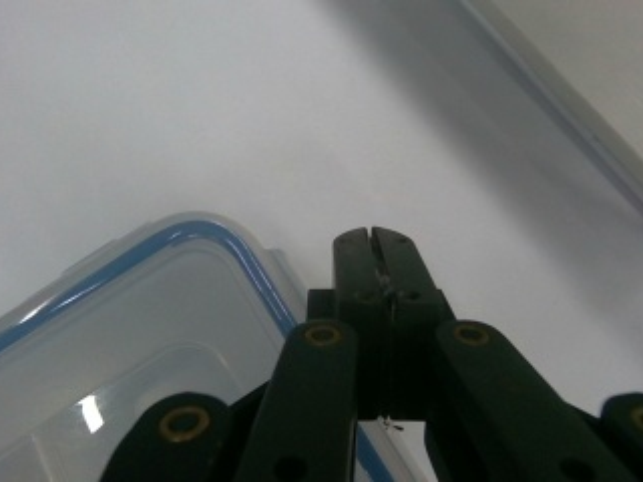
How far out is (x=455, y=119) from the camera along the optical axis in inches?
6.95

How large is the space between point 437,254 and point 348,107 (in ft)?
0.232

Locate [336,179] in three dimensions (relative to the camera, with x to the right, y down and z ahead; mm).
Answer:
(6, -25, 177)

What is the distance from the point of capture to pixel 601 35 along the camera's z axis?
0.161 m

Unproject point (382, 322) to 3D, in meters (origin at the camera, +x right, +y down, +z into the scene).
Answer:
(0.011, 0.015, 0.080)

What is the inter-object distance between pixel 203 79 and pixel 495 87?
124 mm

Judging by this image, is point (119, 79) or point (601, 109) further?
point (119, 79)

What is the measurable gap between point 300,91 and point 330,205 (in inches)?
2.05

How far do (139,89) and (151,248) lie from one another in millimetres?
71

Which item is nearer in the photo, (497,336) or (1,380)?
(497,336)

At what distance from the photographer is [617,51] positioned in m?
0.159

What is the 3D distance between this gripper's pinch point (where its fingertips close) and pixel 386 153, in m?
0.079

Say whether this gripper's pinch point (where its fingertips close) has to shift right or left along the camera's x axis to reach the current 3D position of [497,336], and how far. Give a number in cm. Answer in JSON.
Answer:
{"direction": "right", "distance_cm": 1.8}

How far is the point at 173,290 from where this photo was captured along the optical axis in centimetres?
17.7

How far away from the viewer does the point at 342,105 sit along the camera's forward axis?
18.2cm

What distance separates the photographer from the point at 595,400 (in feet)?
0.509

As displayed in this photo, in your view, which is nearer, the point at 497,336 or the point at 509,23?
the point at 497,336

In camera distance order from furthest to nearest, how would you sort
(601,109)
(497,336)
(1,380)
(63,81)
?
(63,81) > (1,380) > (601,109) > (497,336)

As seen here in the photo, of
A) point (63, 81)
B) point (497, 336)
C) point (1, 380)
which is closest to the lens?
point (497, 336)

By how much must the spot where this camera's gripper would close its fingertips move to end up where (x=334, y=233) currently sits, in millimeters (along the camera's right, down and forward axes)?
(-6, -9, 62)

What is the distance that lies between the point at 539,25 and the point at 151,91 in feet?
0.529

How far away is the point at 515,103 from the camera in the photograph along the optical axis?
17.5 centimetres

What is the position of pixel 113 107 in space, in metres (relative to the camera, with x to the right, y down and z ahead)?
(-0.091, -0.058, 0.192)

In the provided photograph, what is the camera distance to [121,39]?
7.78 inches

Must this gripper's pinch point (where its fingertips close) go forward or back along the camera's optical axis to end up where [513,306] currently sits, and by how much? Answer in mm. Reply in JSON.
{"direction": "forward", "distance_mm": 51}

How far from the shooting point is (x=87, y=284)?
0.180m

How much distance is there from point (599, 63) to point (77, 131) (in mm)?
213
